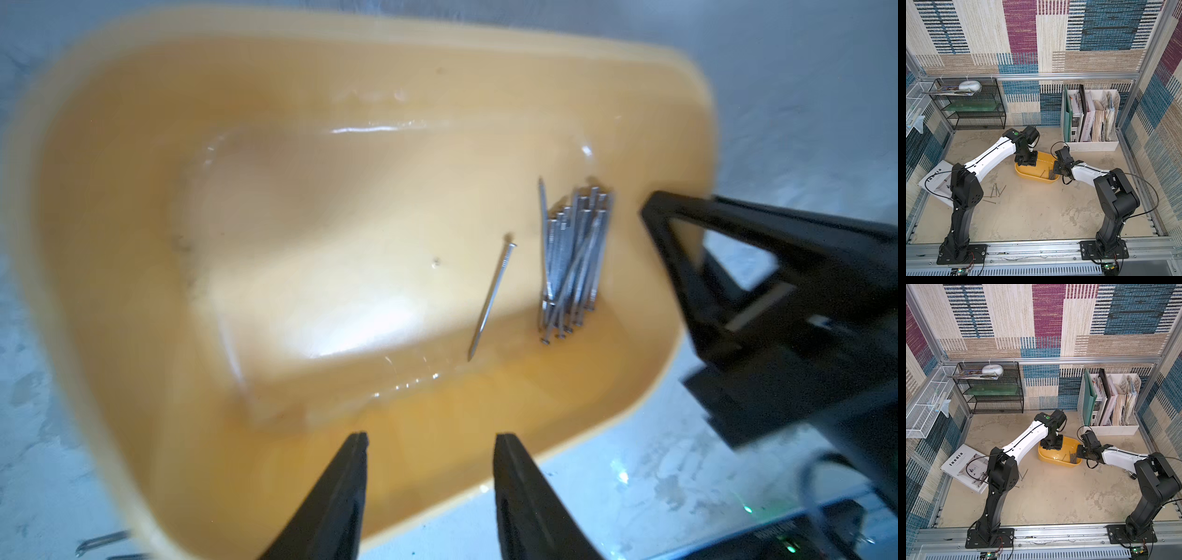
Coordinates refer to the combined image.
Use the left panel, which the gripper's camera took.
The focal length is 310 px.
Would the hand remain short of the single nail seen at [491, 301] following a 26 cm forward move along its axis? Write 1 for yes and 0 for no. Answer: 0
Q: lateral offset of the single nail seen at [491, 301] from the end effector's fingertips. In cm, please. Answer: right: 3.5 cm
